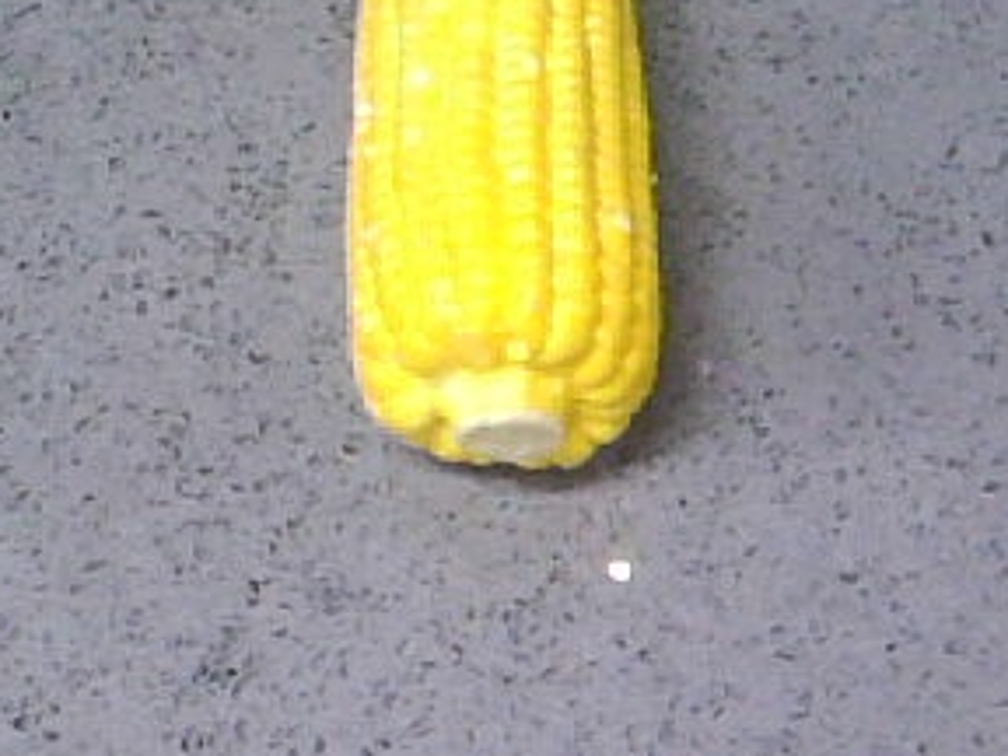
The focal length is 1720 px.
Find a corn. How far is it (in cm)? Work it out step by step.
Location: (498, 155)
Endpoints: (355, 106), (645, 106)
Size in pixels = 645 - 355 = 290 px
Actual size ≈ 4.9 cm
Depth = focal length · actual size / size in pixels = 1720 · 4.9 / 290 = 29.1 cm
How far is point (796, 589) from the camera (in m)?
0.283
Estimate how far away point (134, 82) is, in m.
0.337
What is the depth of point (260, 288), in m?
0.314
